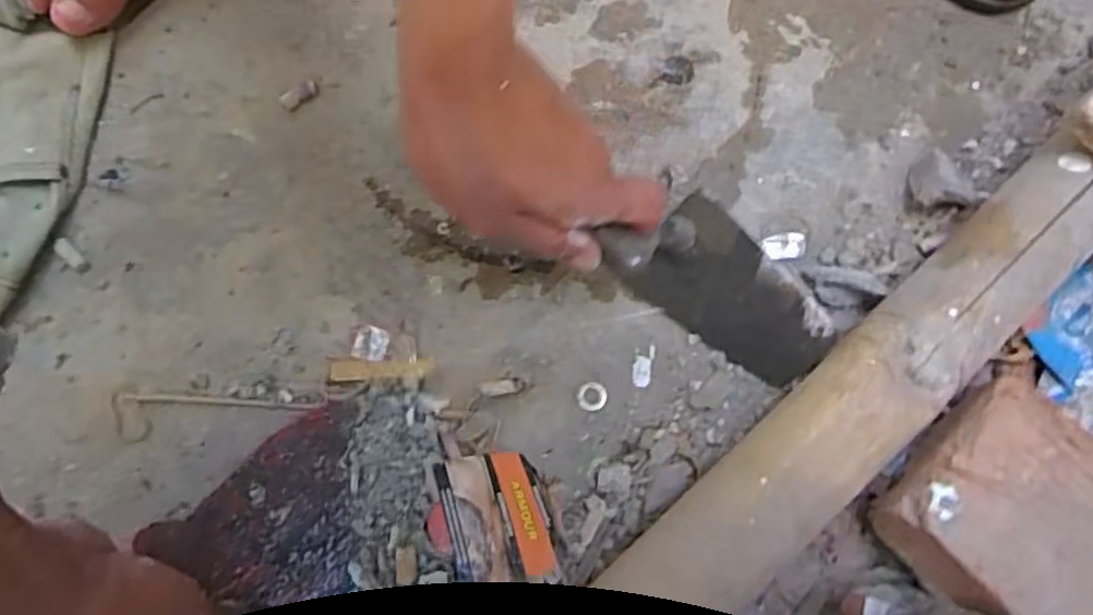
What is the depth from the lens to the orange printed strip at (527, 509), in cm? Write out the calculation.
Edges: (509, 452), (539, 582)
Physical size parallel to the image plane: about 7.0 cm
Size in the image = sqrt((539 - 509)^2 + (582 - 452)^2) = 133 px
Focal length: about 760 px
Distance = focal length * physical size / size in the image = 760 * 7.0 / 133 = 40.0 cm
